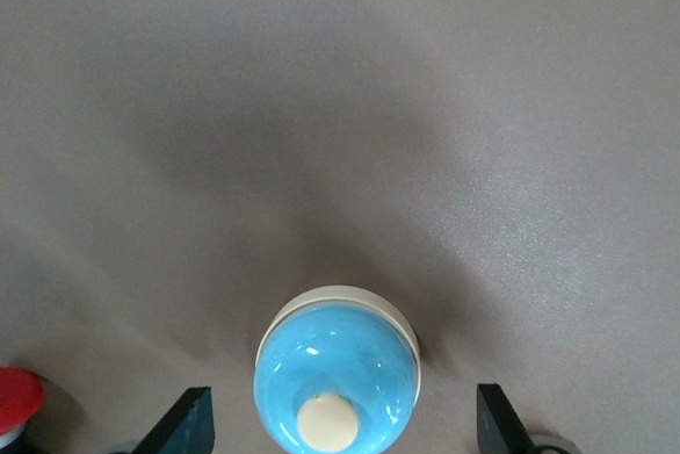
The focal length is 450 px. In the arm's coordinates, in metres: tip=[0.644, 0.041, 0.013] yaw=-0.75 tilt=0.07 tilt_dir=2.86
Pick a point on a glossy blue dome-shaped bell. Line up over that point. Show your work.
Glossy blue dome-shaped bell: pixel (338, 384)
Where the gripper would land: (344, 392)
Error right in the image ≈ 0.001 m
Error up in the image ≈ 0.014 m
Image right, in the arm's axes = (cos(yaw), sin(yaw)) = (cos(-0.75), sin(-0.75)) = (0.732, -0.682)
Image up, in the arm's axes = (-sin(yaw), cos(yaw)) = (0.682, 0.732)
Move = error right × image right + error up × image up = 0.001 × (0.732, -0.682) + 0.014 × (0.682, 0.732) = (0.010, 0.010) m
New position = tip + move = (0.644, 0.041) + (0.010, 0.010) = (0.654, 0.051) m
Length of the move = √(0.010² + 0.010²) = 0.014 m
Lined up before the move (within 0.02 m)? 0.014 < 0.02, so yes
